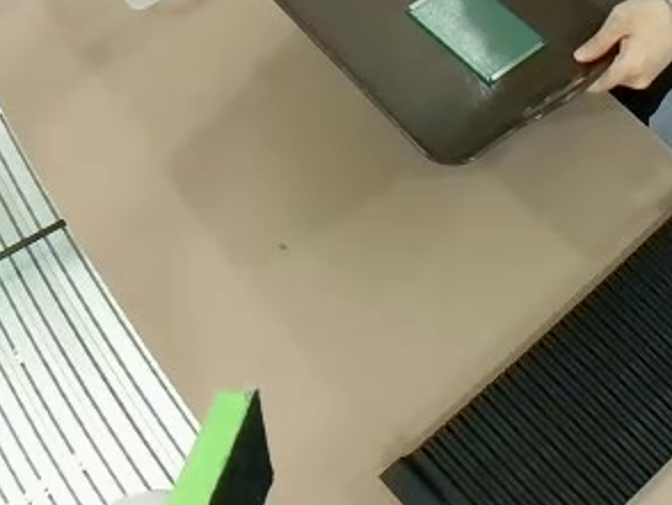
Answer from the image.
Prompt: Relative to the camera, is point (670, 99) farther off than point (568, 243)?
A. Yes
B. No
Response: A.

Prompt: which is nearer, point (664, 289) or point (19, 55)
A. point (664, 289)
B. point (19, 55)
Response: A.

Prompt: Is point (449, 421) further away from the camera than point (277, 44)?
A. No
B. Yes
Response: A.

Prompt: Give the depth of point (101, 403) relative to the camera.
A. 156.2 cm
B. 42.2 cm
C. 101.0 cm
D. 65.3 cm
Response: C.

